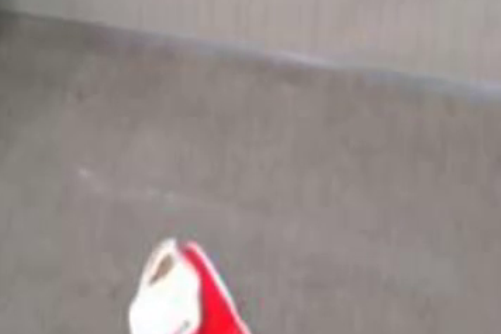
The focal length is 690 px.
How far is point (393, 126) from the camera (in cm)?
111.6
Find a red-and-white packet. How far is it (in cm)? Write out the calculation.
Pixel: (190, 312)
Edges: (138, 285), (249, 327)
Span in the image = sqrt((249 - 138)^2 + (327 - 285)^2) = 119 px
Physical span ≈ 12.6 cm
Distance = focal length * physical span / span in the image = 690 * 12.6 / 119 = 73.1 cm
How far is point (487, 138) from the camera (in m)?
1.086
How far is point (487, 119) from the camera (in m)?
1.138
